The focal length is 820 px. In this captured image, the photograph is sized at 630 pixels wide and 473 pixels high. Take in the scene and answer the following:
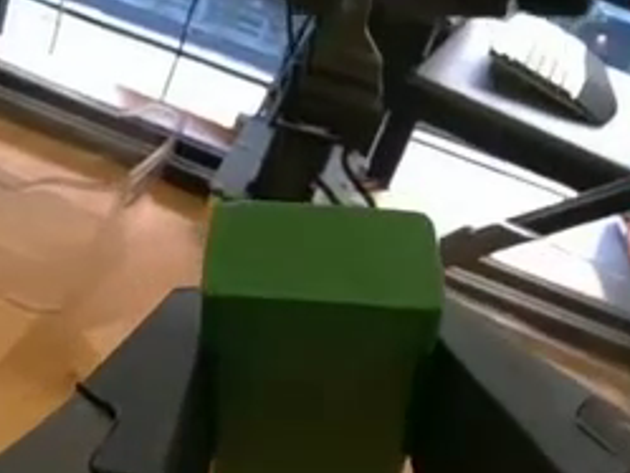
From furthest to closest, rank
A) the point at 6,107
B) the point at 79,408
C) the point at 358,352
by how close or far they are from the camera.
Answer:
1. the point at 6,107
2. the point at 358,352
3. the point at 79,408

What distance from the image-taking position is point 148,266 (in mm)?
630

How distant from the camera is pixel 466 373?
85mm

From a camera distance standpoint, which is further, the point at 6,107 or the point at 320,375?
the point at 6,107

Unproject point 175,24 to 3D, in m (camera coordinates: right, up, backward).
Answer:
(-0.601, 0.909, -3.414)

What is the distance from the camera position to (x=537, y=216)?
0.72 meters

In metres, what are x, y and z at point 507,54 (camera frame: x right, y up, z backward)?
(0.281, 0.272, -1.238)

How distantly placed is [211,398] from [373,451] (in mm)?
21

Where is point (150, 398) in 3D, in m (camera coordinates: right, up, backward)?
(-0.015, -0.015, -0.075)

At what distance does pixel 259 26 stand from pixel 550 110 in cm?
235.3

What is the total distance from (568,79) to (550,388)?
1.26m

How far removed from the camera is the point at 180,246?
26.50 inches

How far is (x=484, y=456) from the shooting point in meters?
0.08

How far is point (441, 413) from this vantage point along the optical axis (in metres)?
0.09

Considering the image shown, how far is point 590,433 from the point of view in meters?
0.07

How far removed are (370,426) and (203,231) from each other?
61.7 cm

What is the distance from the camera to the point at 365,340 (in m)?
0.09

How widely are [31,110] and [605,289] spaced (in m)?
0.58

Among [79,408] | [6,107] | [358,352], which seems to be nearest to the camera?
[79,408]

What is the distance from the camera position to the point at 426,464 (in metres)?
0.10

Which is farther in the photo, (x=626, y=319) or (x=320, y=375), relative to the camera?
(x=626, y=319)

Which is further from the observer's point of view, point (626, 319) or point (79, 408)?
point (626, 319)
